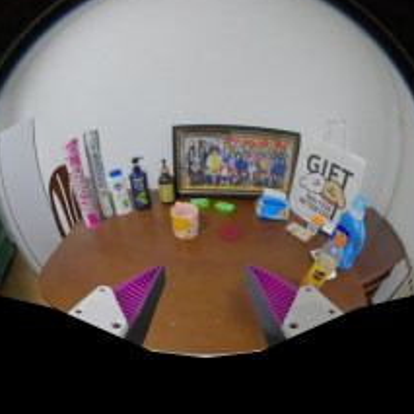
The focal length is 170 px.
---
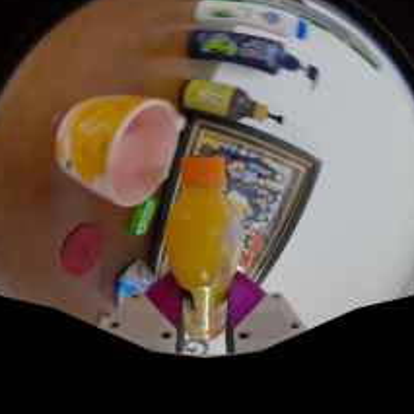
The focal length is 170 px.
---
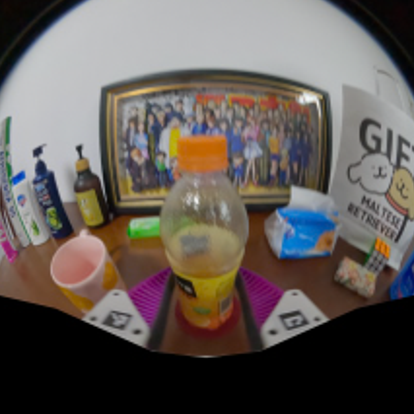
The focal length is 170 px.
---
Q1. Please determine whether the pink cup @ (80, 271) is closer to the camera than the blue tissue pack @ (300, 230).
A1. yes

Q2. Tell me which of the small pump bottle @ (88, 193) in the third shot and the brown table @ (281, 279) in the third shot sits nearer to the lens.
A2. brown table

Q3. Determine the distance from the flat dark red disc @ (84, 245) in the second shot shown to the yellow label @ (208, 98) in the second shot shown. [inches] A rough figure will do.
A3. 13

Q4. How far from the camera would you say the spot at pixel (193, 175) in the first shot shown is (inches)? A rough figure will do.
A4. 32

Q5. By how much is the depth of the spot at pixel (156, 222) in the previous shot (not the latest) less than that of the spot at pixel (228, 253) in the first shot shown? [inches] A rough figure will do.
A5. 4

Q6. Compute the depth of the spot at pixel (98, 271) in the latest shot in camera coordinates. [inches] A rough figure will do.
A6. 6

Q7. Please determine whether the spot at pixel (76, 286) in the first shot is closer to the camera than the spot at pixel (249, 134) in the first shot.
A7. yes

